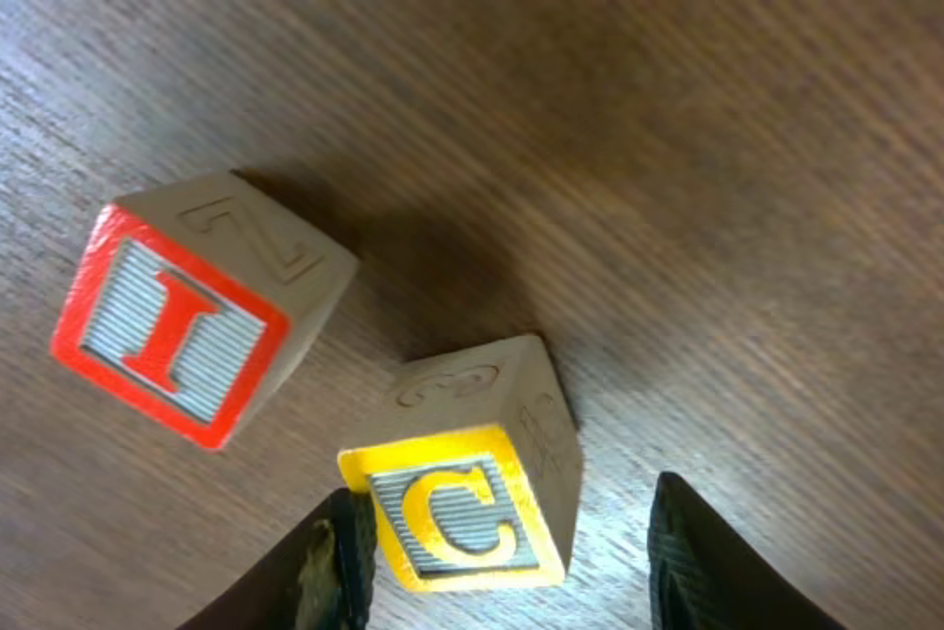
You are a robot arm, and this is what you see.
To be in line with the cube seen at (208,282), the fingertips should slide 1.5 in to the left.
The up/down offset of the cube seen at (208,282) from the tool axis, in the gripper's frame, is 1.6 in up.
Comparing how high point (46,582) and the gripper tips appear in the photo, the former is lower.
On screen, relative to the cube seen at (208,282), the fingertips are lower.
